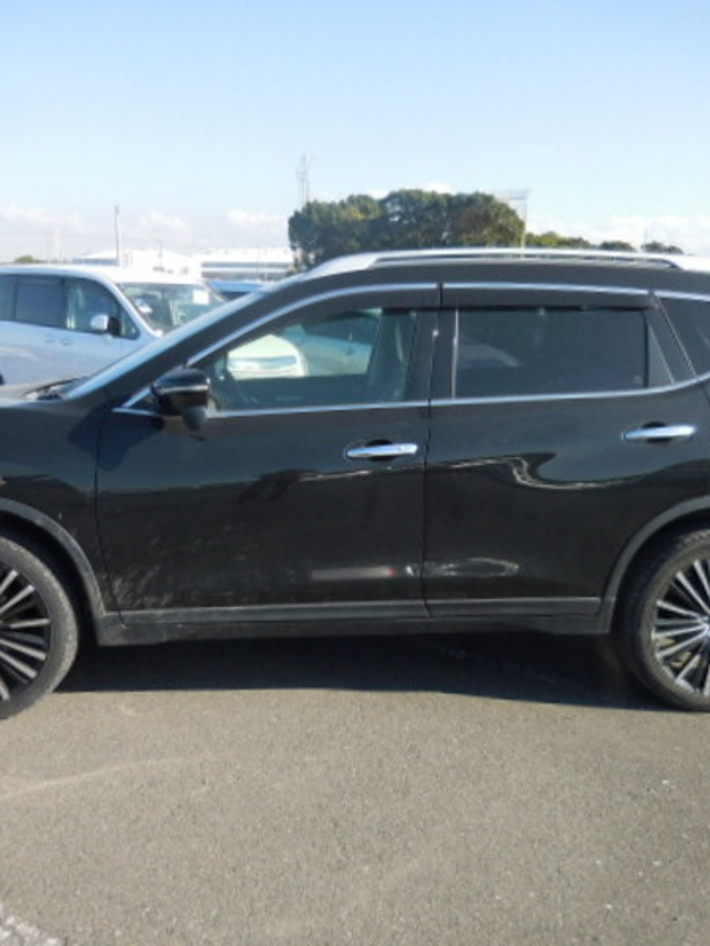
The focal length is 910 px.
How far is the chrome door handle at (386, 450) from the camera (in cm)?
315.5
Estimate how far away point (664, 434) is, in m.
3.237
